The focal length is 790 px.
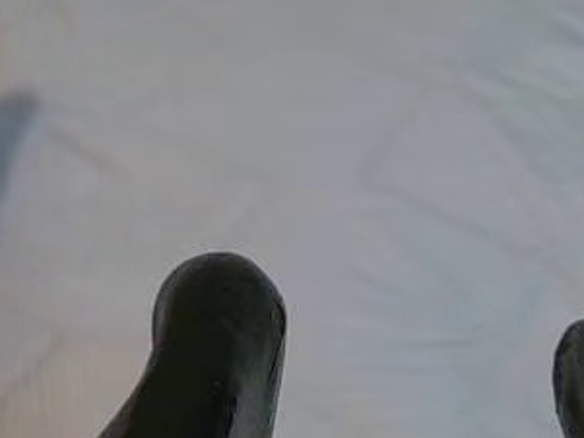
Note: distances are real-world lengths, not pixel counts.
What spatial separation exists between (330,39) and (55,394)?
9.34 inches

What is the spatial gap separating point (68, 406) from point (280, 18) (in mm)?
251

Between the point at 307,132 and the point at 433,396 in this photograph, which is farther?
the point at 307,132

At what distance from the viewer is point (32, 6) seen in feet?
1.457

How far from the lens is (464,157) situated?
344 mm

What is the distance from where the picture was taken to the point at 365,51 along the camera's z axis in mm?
407

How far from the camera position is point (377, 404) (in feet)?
0.834

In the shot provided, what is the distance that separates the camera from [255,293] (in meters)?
0.099

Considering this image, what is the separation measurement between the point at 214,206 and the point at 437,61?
0.486ft

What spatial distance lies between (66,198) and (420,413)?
0.169 metres

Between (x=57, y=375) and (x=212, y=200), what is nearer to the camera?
(x=57, y=375)

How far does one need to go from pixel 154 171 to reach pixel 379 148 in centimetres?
9.7

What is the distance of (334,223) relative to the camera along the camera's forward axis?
31.6 cm

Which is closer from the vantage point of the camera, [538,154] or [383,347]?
[383,347]

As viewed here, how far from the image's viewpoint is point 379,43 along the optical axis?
1.355ft

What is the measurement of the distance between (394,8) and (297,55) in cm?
7.0

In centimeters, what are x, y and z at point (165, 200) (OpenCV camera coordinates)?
(-5.1, -0.7, 32.8)

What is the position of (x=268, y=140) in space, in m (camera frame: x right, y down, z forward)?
(-0.010, -0.034, 0.356)

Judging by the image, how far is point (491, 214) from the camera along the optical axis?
318mm

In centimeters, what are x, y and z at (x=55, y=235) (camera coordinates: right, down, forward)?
(-9.1, 0.7, 31.4)

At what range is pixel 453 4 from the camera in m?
0.440
